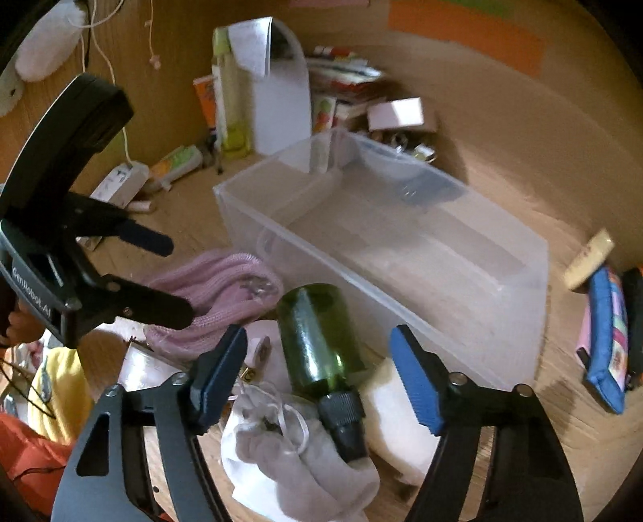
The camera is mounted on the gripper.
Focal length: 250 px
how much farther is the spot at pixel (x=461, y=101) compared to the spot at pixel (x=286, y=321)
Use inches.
~4.0 inches

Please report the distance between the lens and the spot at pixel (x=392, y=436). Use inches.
~3.9 inches

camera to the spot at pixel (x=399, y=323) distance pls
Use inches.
~4.8 inches

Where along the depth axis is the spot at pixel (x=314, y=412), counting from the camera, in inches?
~4.0 inches

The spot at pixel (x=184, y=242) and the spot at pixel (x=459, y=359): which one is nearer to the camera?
the spot at pixel (x=459, y=359)

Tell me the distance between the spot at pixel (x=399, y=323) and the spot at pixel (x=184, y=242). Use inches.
~9.2 inches

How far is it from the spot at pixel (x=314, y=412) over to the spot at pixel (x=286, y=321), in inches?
~1.9 inches

